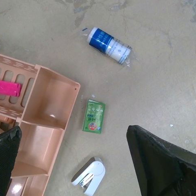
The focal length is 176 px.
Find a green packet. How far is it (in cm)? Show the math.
Location: (93, 116)
Edges: (91, 132), (96, 101)
Span in the image = sqrt((96 - 91)^2 + (132 - 101)^2) = 31 px
Actual span ≈ 5.7 cm
Distance from the camera = focal length * actual span / span in the image = 176 * 5.7 / 31 = 32.4 cm
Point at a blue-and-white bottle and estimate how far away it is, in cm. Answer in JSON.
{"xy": [110, 44], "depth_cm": 31.6}
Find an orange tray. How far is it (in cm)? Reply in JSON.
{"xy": [54, 87], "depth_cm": 33.4}
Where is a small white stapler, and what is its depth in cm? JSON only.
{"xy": [90, 176], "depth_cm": 30.9}
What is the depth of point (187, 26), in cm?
35.5
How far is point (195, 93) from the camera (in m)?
0.350
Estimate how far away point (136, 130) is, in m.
0.133
